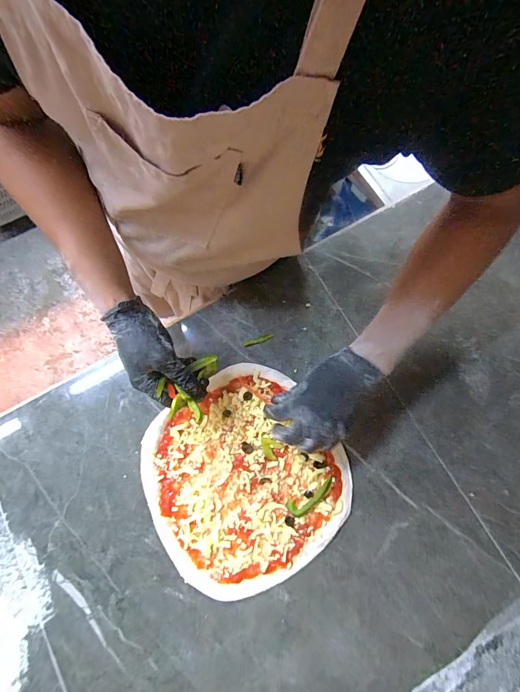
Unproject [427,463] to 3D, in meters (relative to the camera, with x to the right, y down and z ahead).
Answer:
(0.245, 0.172, 0.484)

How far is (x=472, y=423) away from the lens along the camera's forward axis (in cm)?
48.9

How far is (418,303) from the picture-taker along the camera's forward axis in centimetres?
39.5

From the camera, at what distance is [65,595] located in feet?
1.510

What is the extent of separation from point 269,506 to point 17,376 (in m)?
1.493

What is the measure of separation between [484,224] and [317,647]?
56.3 cm

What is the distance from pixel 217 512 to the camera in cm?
47.4

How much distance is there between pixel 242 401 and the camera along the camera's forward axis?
50.3 cm

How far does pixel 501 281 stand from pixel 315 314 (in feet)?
1.008

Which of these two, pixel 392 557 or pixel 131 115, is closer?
pixel 131 115

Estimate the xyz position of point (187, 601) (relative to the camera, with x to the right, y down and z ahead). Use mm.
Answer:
(-99, 351, 454)

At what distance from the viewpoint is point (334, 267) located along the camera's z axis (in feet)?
1.839

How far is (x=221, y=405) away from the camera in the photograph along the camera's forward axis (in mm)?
503

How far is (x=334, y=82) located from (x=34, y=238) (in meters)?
1.805

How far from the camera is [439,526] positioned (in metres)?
0.465

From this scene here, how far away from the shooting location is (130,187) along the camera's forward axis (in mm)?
310

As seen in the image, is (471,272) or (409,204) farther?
(409,204)

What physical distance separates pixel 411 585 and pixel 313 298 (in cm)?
43.2

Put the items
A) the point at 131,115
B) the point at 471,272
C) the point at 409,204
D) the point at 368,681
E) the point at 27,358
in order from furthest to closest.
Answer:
1. the point at 27,358
2. the point at 409,204
3. the point at 368,681
4. the point at 471,272
5. the point at 131,115

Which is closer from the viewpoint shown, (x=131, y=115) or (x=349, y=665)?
(x=131, y=115)

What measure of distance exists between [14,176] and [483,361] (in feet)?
2.195

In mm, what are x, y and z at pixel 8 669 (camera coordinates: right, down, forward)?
(-334, 430, 438)

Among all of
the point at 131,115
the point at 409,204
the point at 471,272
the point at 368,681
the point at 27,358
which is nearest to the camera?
the point at 131,115
